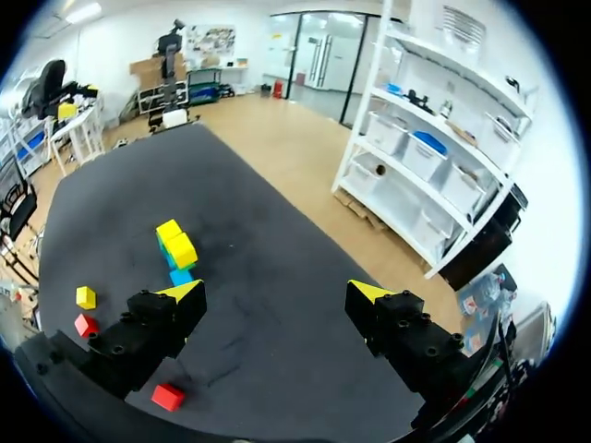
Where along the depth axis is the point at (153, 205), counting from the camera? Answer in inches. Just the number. 14.7
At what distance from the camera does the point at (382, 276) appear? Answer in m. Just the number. 1.135
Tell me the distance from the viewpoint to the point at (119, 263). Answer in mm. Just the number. 263
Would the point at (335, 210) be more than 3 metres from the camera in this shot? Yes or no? no
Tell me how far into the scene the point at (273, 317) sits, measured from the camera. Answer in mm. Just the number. 261
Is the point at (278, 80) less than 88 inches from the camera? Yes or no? no
